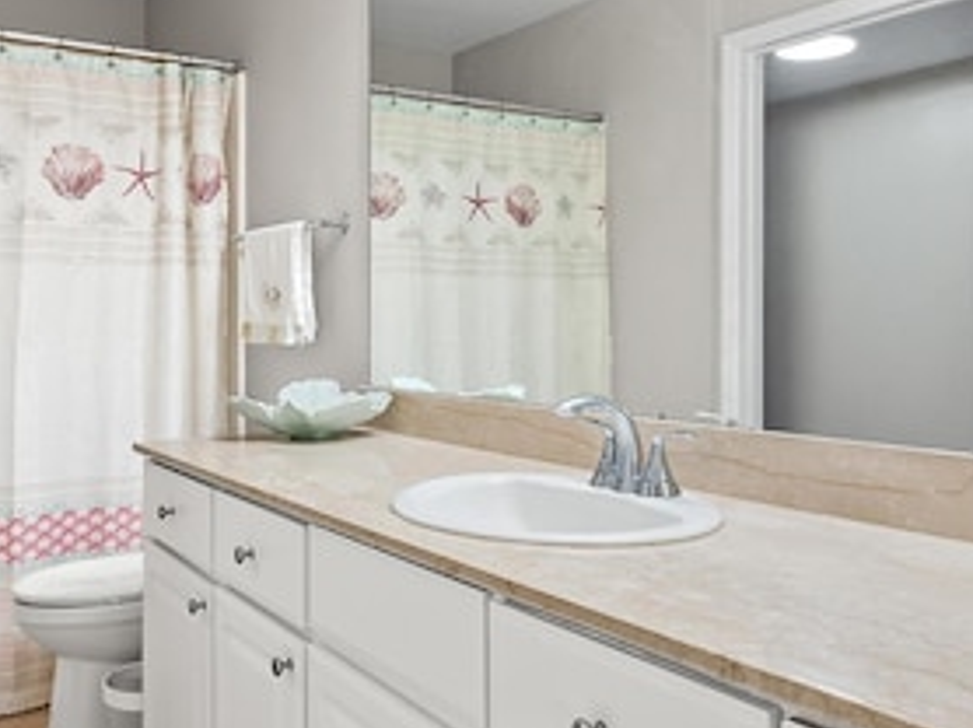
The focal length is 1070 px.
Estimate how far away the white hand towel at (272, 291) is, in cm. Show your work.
Edges: (278, 223), (283, 347)
True size ~ 31.9 cm
Apparent size = sqrt((283 - 278)**2 + (347 - 223)**2) = 124 px
Distance = focal length * true size / apparent size = 1070 * 31.9 / 124 = 275.3 cm
